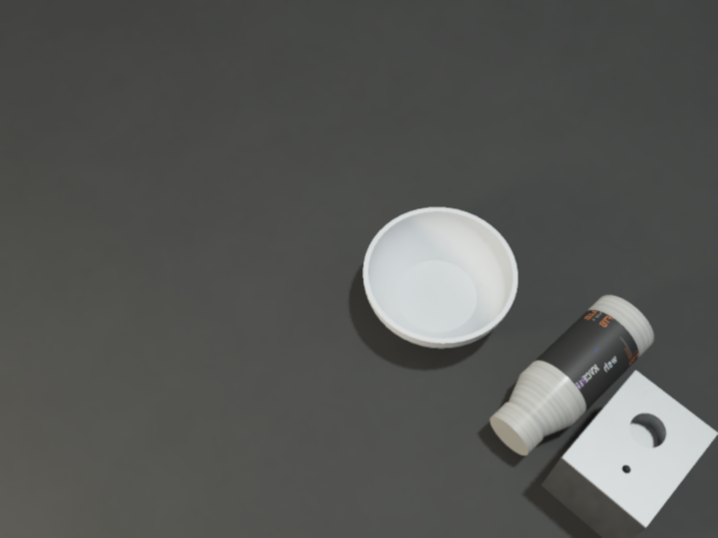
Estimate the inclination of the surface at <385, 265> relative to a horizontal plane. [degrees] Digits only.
52
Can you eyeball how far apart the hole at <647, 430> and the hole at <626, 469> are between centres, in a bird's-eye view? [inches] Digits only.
1
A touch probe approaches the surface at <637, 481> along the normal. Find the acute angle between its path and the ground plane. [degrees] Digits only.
90
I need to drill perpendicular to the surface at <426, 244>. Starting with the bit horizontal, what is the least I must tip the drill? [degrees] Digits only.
43
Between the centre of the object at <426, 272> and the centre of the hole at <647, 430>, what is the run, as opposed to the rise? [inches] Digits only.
6
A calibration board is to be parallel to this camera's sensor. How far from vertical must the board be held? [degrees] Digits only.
61
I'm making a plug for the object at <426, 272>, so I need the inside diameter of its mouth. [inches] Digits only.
4
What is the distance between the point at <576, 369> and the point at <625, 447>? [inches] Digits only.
2
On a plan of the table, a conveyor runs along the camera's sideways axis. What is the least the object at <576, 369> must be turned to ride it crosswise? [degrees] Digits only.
48
